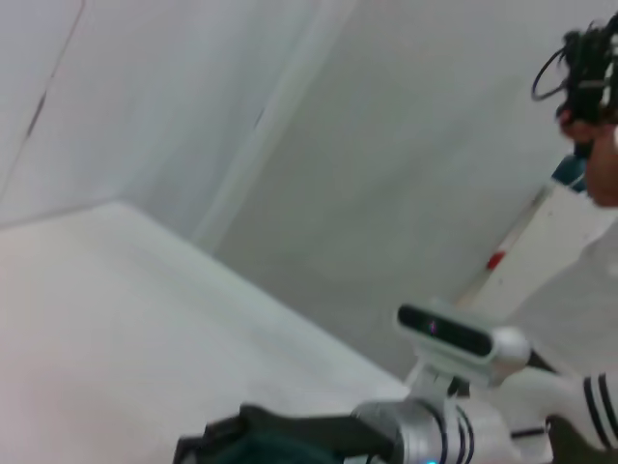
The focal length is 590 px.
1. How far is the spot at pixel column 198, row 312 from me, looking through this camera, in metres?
~0.68 m.
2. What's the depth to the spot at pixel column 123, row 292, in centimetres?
~63 cm.
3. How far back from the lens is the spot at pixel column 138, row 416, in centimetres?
~48 cm.
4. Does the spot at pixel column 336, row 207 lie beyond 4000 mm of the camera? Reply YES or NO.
NO.
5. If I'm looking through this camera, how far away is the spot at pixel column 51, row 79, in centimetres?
~50 cm.
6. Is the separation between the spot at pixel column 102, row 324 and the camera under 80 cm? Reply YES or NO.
YES.
